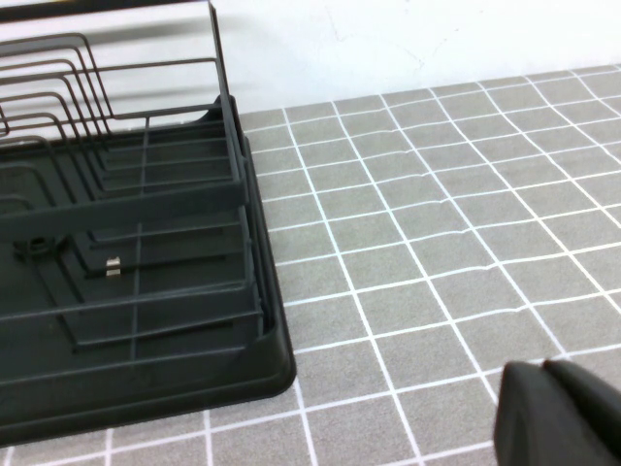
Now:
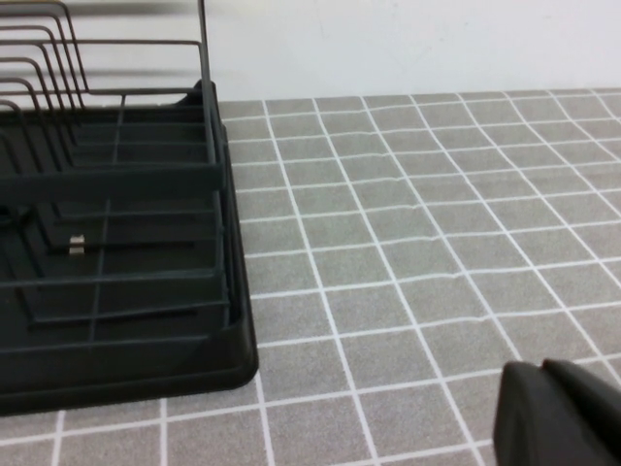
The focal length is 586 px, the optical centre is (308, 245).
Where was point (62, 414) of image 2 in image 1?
[110, 431]
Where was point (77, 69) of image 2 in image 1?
[100, 96]
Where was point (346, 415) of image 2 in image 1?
[387, 415]
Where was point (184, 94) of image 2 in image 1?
[205, 111]
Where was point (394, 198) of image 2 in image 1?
[420, 194]
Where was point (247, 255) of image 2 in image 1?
[278, 263]
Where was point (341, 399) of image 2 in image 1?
[380, 400]
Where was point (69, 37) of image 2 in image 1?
[90, 66]
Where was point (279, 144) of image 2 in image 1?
[302, 150]
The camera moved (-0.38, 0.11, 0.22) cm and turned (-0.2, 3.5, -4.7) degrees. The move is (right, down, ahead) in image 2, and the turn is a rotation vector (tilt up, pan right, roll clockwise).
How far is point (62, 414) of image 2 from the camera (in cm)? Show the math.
Same point in image 1: (110, 431)
Lens distortion: small
Corrected for the turn = (110, 431) rotated by (0.2, -3.5, 4.7) degrees = (55, 414)
Shift in x = 55 - 62 = -7 px, too small to triangulate
Depth ≈ 23.6 cm
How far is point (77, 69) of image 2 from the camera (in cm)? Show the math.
Same point in image 1: (100, 96)
Lens distortion: small
Corrected for the turn = (100, 96) rotated by (0.2, -3.5, 4.7) degrees = (72, 72)
Shift in x = 72 - 77 = -5 px, too small to triangulate
Depth ≈ 43.2 cm
